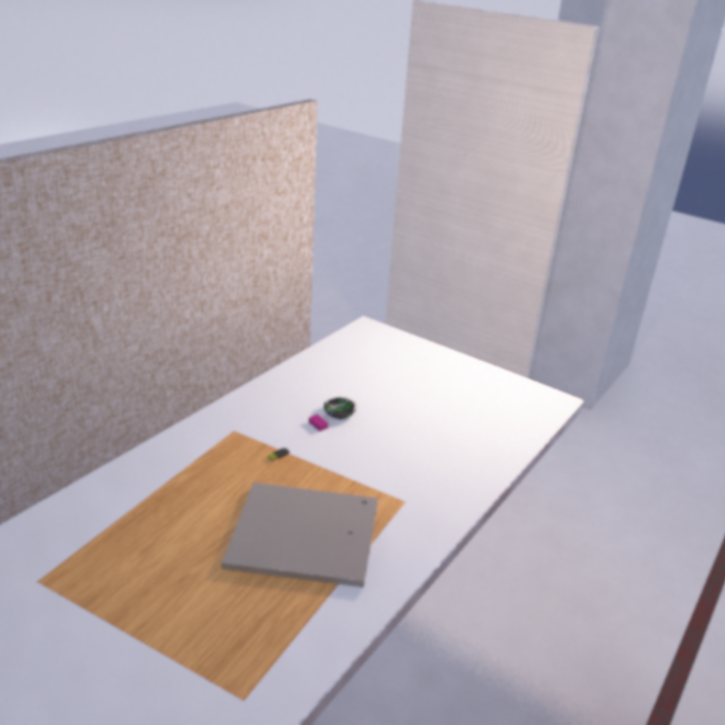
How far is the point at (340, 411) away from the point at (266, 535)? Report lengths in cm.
35
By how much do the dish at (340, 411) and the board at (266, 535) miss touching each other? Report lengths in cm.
20
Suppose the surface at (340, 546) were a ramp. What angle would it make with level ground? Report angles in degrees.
0
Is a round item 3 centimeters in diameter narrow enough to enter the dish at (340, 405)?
Yes.
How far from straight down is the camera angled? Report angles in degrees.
60
